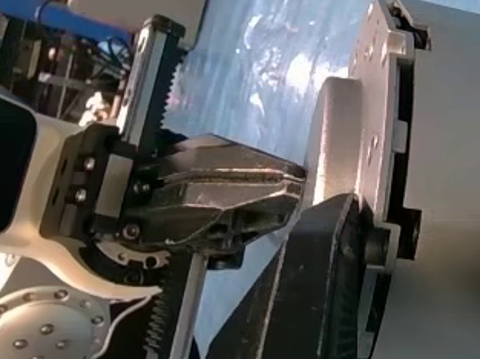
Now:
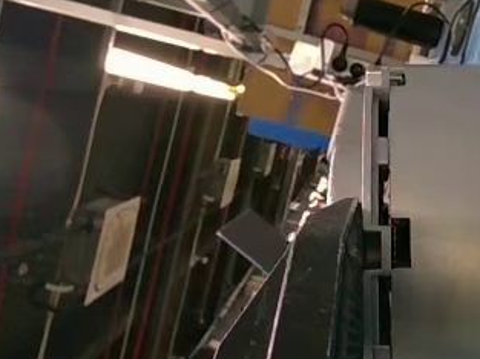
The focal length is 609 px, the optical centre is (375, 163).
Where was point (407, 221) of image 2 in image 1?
moved
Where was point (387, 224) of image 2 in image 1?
on the gripper
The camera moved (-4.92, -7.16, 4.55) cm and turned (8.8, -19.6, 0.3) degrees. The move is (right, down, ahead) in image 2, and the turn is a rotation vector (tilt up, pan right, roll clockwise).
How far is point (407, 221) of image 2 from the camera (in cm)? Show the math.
Match in image 1: it moved, so can't triangulate
Depth by eye ~ 9.3 cm
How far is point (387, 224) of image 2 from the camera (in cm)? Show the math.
Match in image 1: it moves with the camera, so can't triangulate
Depth by eye ~ 9.6 cm
